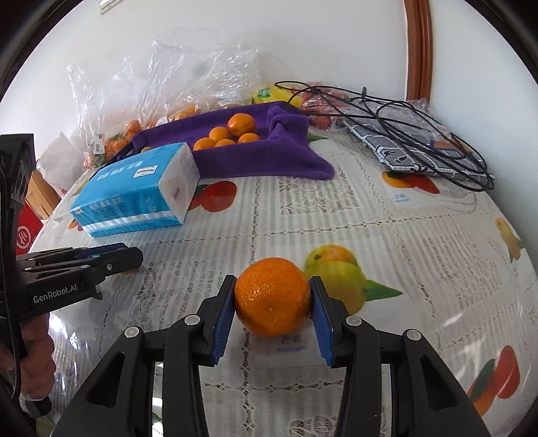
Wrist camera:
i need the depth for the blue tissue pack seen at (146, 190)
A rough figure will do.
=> Depth: 6 in.
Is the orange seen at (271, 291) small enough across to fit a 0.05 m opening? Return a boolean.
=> true
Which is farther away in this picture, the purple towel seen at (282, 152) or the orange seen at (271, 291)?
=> The purple towel is more distant.
